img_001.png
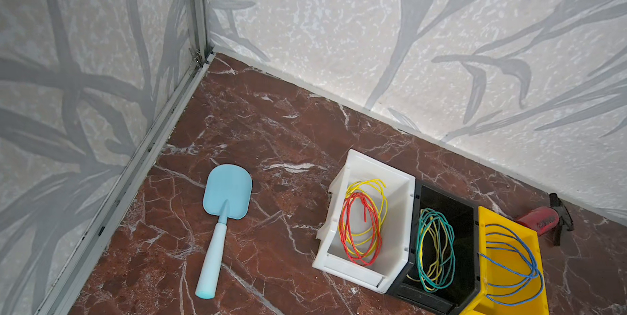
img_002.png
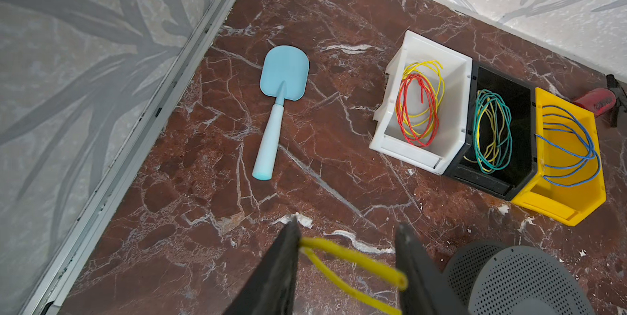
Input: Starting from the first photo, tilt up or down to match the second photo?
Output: down
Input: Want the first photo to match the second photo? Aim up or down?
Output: down
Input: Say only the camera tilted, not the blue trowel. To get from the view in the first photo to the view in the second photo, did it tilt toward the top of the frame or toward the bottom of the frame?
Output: toward the bottom of the frame
